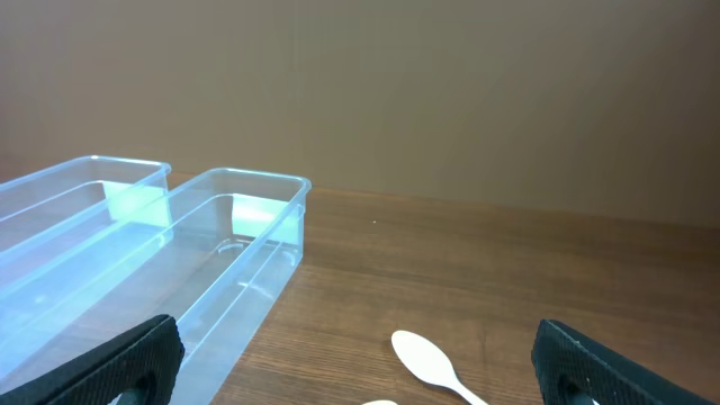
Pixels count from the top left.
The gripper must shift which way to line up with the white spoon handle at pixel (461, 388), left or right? right
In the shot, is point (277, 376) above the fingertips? no
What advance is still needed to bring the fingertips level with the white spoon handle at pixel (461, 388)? 13.2 cm
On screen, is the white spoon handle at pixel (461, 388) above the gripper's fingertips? no
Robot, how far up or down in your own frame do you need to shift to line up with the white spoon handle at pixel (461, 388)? 18.8 cm down
